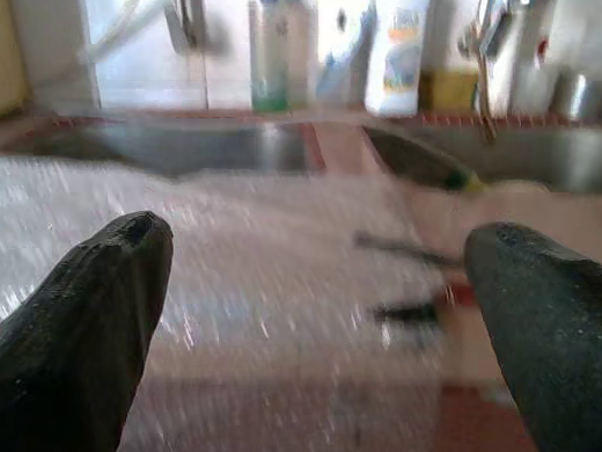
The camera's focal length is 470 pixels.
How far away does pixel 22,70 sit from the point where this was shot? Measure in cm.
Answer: Maybe 73.7 cm.
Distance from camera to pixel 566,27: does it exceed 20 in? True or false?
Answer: True.
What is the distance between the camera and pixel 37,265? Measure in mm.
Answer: Maybe 296 mm.
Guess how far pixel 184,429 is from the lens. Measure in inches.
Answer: Estimated at 13.2 in.
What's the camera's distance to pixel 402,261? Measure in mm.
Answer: 320 mm.
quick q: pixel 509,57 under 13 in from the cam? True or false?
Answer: False.
